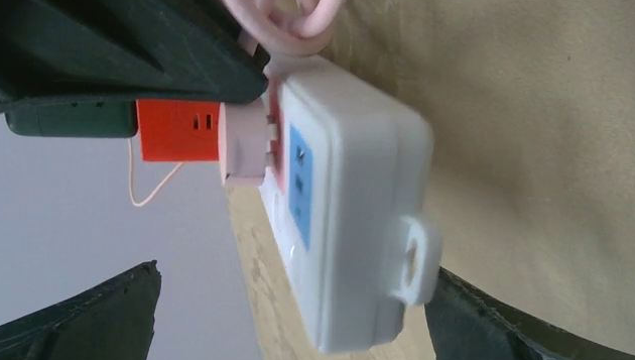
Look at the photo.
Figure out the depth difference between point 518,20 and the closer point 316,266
1.4 inches
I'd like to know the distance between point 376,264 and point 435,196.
4.1 inches
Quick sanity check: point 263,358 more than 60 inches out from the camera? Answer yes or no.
no
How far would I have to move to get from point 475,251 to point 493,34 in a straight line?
3.6 inches
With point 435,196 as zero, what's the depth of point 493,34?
-1.7 inches
